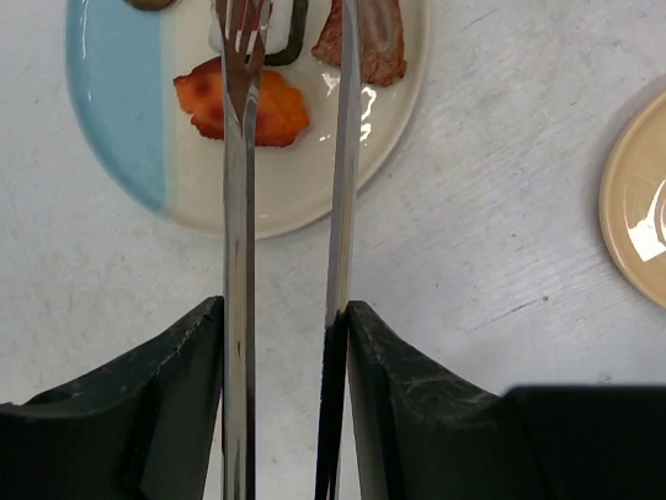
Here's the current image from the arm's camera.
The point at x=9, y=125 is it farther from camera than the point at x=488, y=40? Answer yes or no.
yes
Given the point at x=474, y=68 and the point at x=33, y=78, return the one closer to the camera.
The point at x=474, y=68 is the nearer one.
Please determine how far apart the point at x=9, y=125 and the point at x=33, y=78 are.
About 3.7 cm, straight-line.
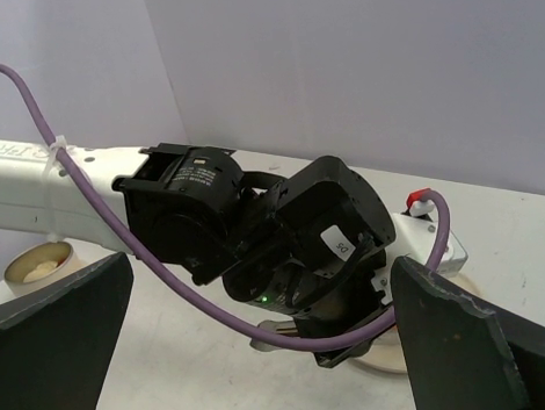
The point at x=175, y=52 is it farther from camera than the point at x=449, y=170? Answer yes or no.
yes
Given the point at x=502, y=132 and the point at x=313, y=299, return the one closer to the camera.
The point at x=313, y=299 is the nearer one.
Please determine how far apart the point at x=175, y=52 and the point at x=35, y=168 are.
About 86.8 cm, straight-line.
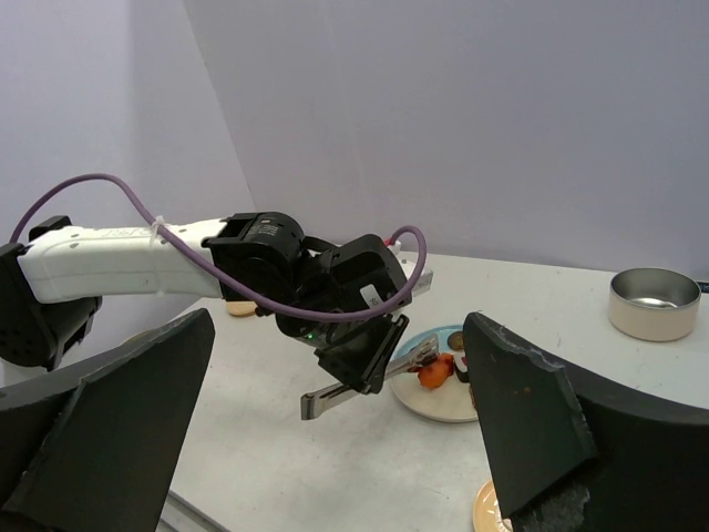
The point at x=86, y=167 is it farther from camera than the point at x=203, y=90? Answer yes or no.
no
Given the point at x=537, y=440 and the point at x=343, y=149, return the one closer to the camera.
The point at x=537, y=440 is the nearer one.
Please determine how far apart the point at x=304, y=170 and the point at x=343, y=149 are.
About 14.8 cm, straight-line.
